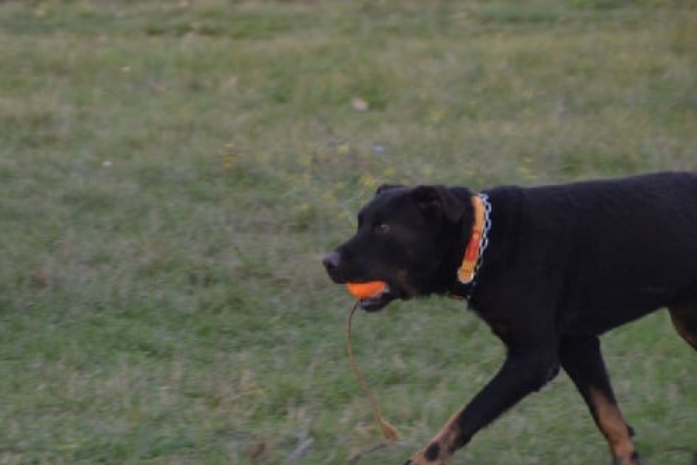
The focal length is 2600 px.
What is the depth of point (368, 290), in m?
10.070
